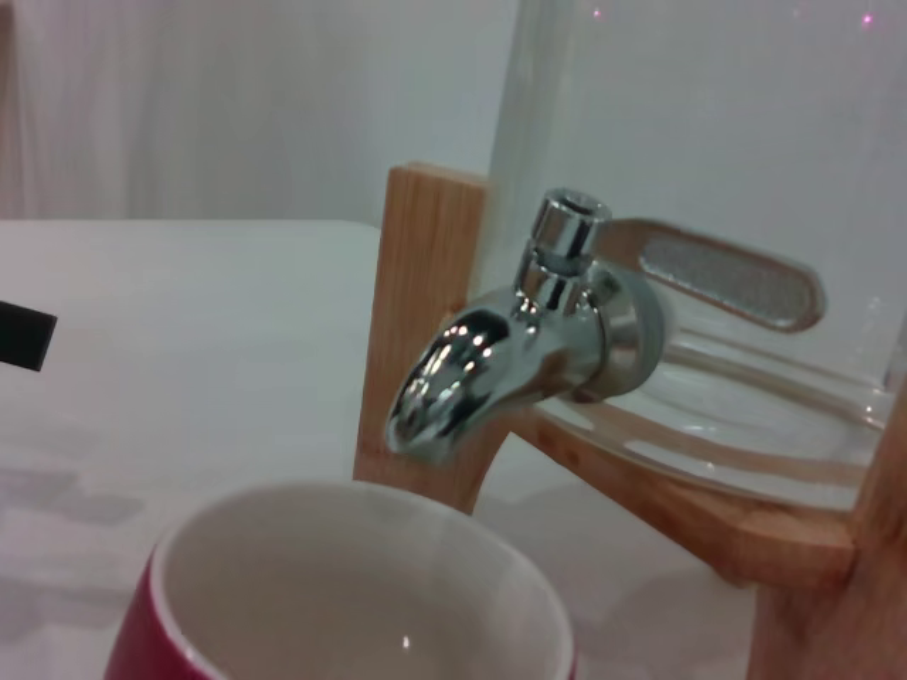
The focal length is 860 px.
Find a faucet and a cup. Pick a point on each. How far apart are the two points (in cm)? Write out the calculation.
Faucet: at (577, 332), depth ~ 19.8 cm
Cup: at (306, 580), depth ~ 21.2 cm
Difference in the image plane ~ 8.9 cm
Depth difference = 21.2 - 19.8 = 1.4 cm
Straight-line distance = sqrt(difference in the image plane**2 + depth difference**2) = sqrt(8.9**2 + 1.4**2) = 9.0 cm
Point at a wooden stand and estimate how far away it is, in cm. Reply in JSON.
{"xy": [829, 570], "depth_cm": 19.8}
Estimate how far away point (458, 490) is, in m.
0.31
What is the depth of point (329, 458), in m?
0.42
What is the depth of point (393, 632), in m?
0.21
